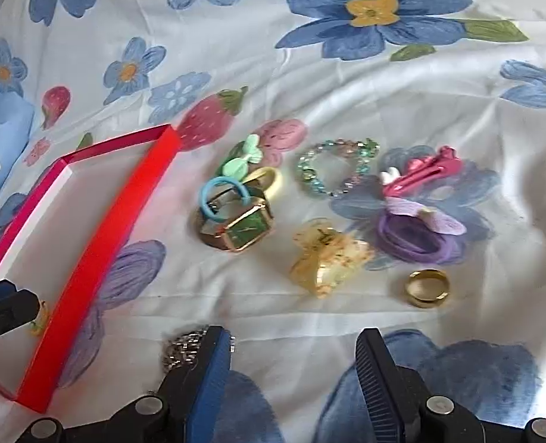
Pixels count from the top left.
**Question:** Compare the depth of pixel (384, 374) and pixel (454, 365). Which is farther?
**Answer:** pixel (454, 365)

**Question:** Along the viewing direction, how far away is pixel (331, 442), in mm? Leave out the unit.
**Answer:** 126

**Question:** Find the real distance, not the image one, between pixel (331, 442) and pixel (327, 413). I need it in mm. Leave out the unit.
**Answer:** 13

